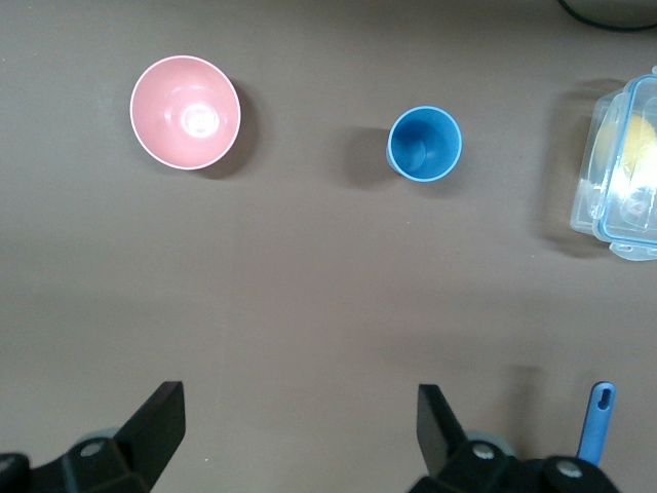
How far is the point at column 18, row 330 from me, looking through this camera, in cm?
57.5 cm

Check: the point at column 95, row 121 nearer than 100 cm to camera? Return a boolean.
true

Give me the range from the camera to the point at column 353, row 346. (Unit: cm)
58.7 cm

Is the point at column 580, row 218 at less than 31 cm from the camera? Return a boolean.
false

